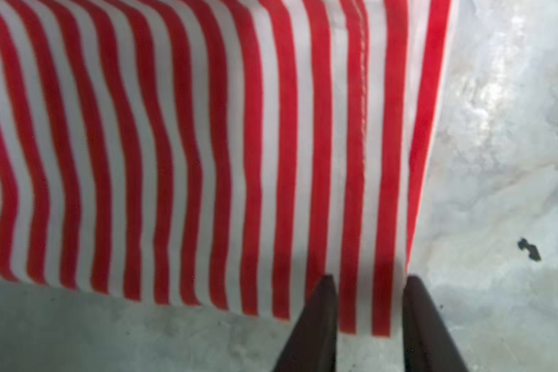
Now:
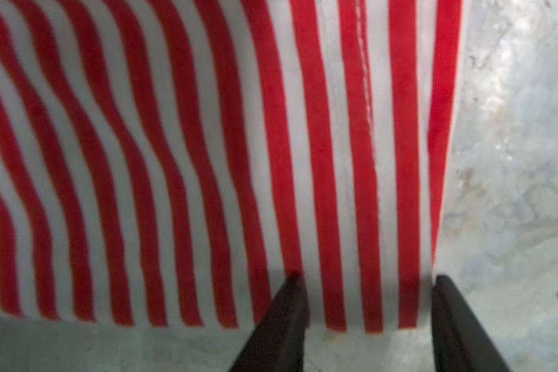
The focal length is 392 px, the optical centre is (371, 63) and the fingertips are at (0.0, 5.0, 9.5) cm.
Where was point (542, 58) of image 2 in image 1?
[497, 14]
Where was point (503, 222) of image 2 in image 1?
[467, 168]
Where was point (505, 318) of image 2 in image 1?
[471, 266]
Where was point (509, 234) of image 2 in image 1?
[472, 180]
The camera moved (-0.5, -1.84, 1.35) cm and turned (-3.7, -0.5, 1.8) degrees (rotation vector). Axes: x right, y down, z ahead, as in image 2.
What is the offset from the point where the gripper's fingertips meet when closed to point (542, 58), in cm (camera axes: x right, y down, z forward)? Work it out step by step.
Match in image 1: (497, 14)
Lens distortion: small
Corrected for the turn = (497, 14) rotated by (3.7, 0.5, -1.8) degrees = (500, -16)
Parallax in y = -16 - 58 = -74 px
Pixels from centre = -16 - 63 = -79 px
Depth = (focal length * move down - pixels from centre * move ahead) / parallax = (392 * (-1.84) - (-79) * 1.35) / (-74) = (-721.28 - (-106.65)) / (-74) = -614.63 / (-74) = 8.3 cm
Right of the camera = (x - centre x) * depth / focal length = (542 - 371) * 8.3 / 392 = 3.6 cm
Down from the camera = (y - centre y) * depth / focal length = (58 - 63) * 8.3 / 392 = -0.1 cm
Offset = (right, down, depth) - fingertips = (3.6, -0.1, 8.3) - (0.0, 5.0, 9.5) = (3.6, -5.1, -1.2) cm
Would closing now pinch that exact spot? no
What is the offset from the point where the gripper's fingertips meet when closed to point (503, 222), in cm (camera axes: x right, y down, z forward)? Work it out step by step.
Match in image 1: (467, 168)
Lens distortion: small
Corrected for the turn = (467, 168) rotated by (3.7, 0.5, -1.8) degrees = (472, 138)
Parallax in y = 138 - 222 = -84 px
Pixels from centre = 138 - 63 = 75 px
Depth = (focal length * move down - pixels from centre * move ahead) / parallax = (392 * (-1.84) - 75 * 1.35) / (-84) = (-721.28 - 101.25) / (-84) = -822.53 / (-84) = 9.8 cm
Right of the camera ≈ 3.3 cm
Down from the camera ≈ 3.7 cm
Offset = (right, down, depth) - fingertips = (3.3, 3.7, 9.8) - (0.0, 5.0, 9.5) = (3.3, -1.3, 0.3) cm
Would closing now pinch that exact spot? maybe
